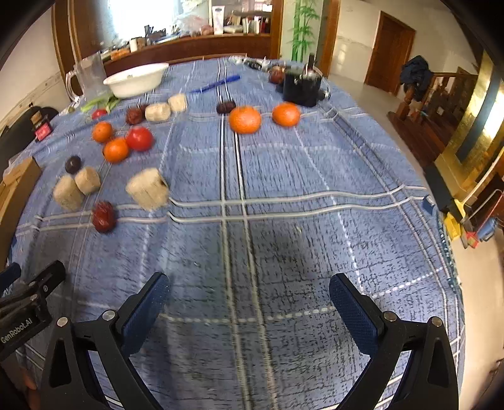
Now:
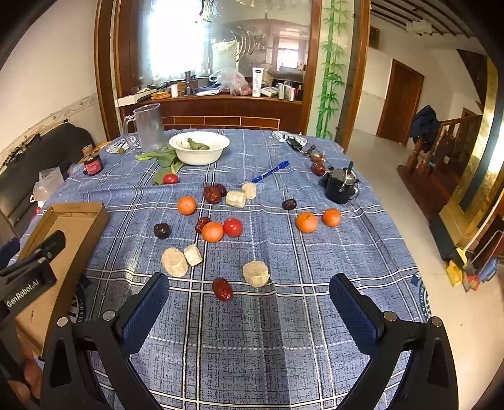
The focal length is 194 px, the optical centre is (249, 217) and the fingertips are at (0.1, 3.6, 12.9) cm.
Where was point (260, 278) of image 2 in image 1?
[146, 192]
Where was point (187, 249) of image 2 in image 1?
[78, 174]
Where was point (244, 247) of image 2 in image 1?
[151, 161]
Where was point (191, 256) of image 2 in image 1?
[80, 180]
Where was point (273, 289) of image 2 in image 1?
[170, 209]
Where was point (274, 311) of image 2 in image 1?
[160, 246]
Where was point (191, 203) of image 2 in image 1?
[106, 127]
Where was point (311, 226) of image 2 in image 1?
[248, 122]
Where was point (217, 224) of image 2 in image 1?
[122, 139]
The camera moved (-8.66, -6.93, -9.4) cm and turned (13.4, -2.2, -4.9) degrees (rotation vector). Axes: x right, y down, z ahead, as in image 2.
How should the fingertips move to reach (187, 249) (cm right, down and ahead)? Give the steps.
Same point in image 1: (78, 174)
Lens distortion: too large to triangulate
Estimated depth ≈ 24.9 cm
Right of the camera ≈ -8.3 cm
Down from the camera ≈ 4.3 cm
Offset = (right, down, depth) - fingertips = (-8.3, 4.3, 24.9) - (0.1, 3.6, 12.9) = (-8.4, 0.7, 12.0) cm
Between the fingers? no
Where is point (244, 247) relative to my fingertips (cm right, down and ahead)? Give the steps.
Same point in image 1: (151, 161)
Lens distortion: too large to triangulate
Estimated depth ≈ 28.9 cm
Right of the camera = (x - centre x) * depth / focal length = (244 - 249) * 28.9 / 194 = -0.7 cm
Down from the camera = (y - centre y) * depth / focal length = (247 - 217) * 28.9 / 194 = 4.5 cm
Offset = (right, down, depth) - fingertips = (-0.7, 4.5, 28.9) - (0.1, 3.6, 12.9) = (-0.8, 0.9, 16.0) cm
Between the fingers? no
